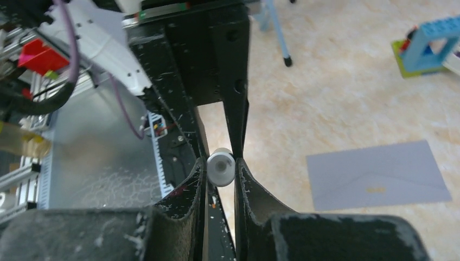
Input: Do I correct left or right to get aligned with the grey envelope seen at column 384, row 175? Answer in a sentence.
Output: The grey envelope seen at column 384, row 175 is positioned to the gripper's right.
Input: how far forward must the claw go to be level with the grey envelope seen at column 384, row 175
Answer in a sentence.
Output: Depth-wise, along the approach, the grey envelope seen at column 384, row 175 lies in front of the fingers by 0.14 meters.
